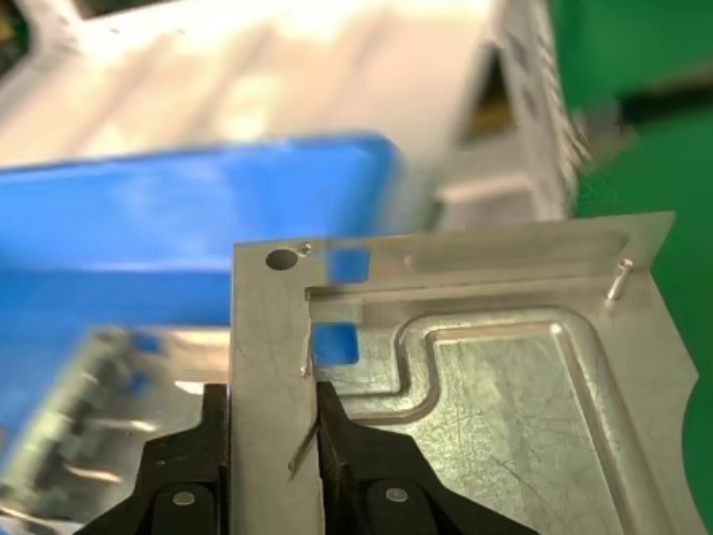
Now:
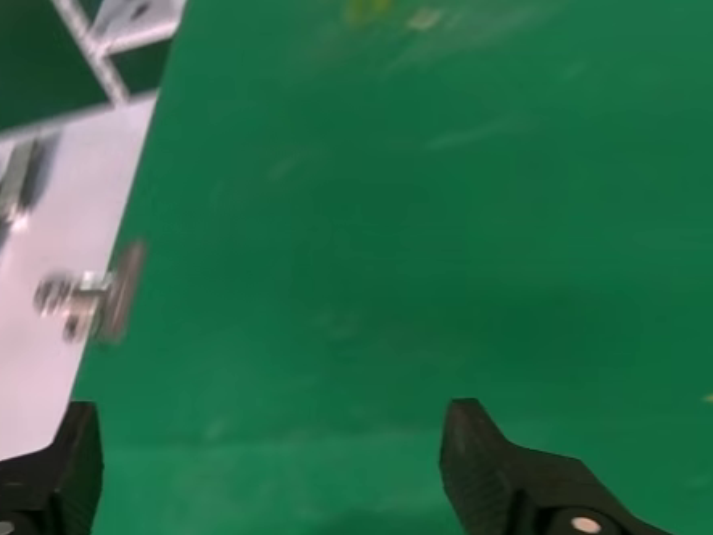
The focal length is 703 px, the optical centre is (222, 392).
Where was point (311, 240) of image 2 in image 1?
out of view
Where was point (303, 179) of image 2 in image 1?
[704, 452]
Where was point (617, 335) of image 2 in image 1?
out of view
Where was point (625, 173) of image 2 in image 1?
out of view
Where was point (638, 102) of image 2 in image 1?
out of view
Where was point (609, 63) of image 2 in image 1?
out of view
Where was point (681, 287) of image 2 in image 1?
out of view
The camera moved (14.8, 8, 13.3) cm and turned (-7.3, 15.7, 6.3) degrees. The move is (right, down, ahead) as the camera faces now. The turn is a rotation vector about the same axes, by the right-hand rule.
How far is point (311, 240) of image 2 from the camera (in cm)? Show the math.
Same point in image 1: out of view, so can't triangulate
Estimated depth ≈ 41.5 cm
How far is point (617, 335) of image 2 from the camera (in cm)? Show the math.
Same point in image 1: out of view, so can't triangulate
Estimated depth ≈ 31.3 cm
